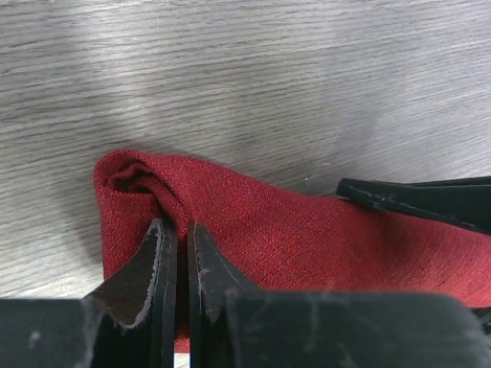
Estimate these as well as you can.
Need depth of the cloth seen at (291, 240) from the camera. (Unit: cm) Roughly 16.0cm.
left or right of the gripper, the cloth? Looks like right.
